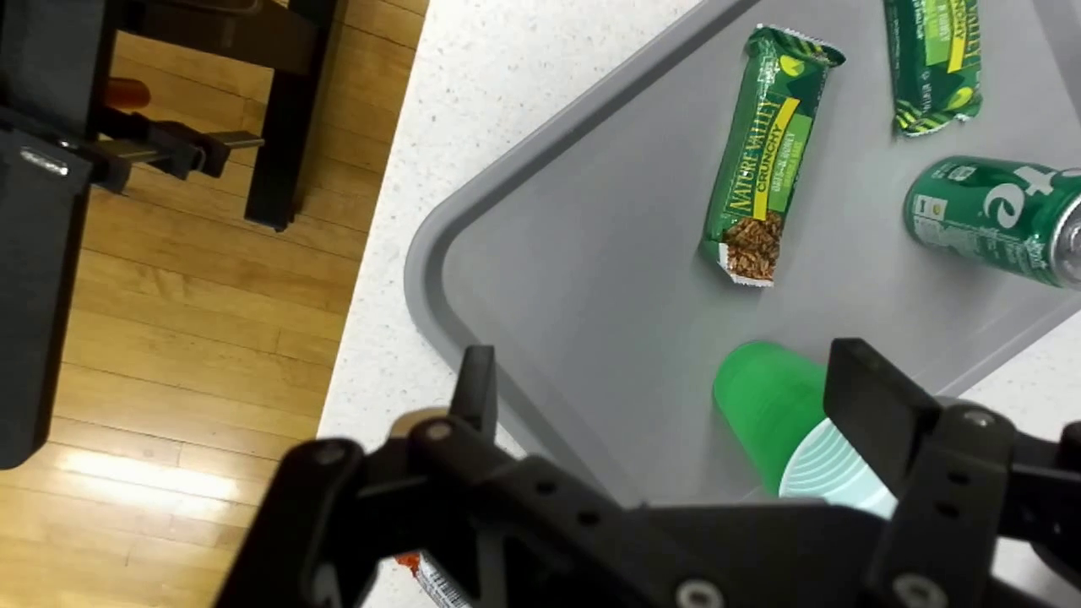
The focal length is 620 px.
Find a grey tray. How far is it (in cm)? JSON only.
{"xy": [575, 254], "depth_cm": 36.2}
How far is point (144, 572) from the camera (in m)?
1.341
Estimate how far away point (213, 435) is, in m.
1.275
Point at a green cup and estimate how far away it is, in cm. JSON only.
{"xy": [761, 400], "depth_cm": 33.8}
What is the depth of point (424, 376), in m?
0.374
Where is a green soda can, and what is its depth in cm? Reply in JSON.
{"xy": [980, 216], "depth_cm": 32.0}
